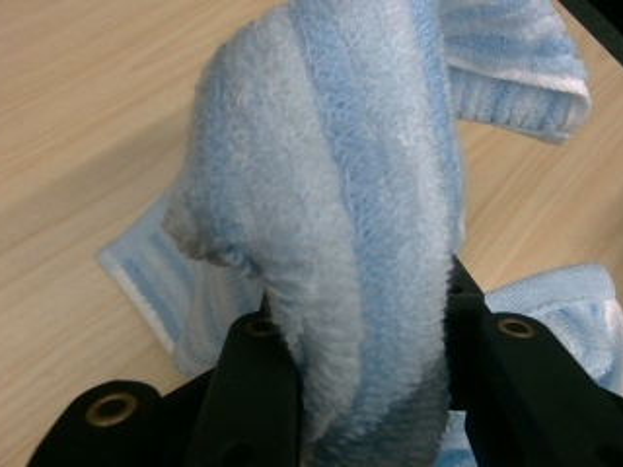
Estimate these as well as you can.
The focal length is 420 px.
Input: Let me know the depth of the point at <357, 392>. A rough figure will do.
Output: Roughly 7 cm from the viewpoint.
Input: which one closer to camera, the towel at <343, 213> or the point at <94, 74>?
Output: The towel at <343, 213>, it seems.
Input: Give me the range from the camera to the point at <419, 246>. A rough figure will do.
Output: Roughly 7 cm from the viewpoint.
Input: distance from camera to the point at <491, 201>? A rough figure will do.
Output: It's about 27 cm away.
Input: Is the point at <411, 288> or is the point at <172, 183> the farther one from the camera?
Output: The point at <172, 183> is further.
